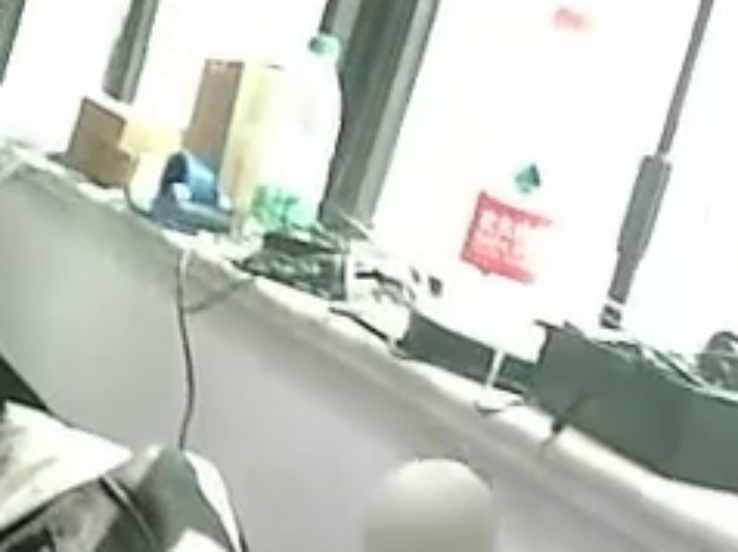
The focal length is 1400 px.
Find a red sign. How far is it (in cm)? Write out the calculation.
Location: (503, 237)
Edges: (468, 227), (542, 250)
Size in pixels = √((542 − 468)² + (250 − 227)²) = 77 px
True size ≈ 5.1 cm
Depth = focal length × true size ÷ size in pixels = 1400 × 5.1 ÷ 77 = 92.7 cm
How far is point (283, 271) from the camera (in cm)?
107.3
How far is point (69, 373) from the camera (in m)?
1.348
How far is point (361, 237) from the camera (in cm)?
124.2
